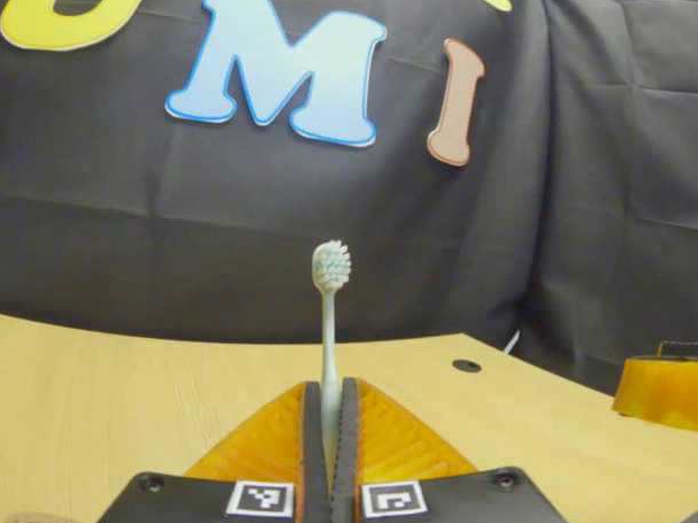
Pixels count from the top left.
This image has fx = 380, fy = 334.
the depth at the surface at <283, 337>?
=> Approximately 28.9 in
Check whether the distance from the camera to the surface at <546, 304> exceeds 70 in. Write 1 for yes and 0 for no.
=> 0
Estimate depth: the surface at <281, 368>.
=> Approximately 22.8 in
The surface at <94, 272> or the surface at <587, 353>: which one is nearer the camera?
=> The surface at <94, 272>
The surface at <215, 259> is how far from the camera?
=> Approximately 25.3 in
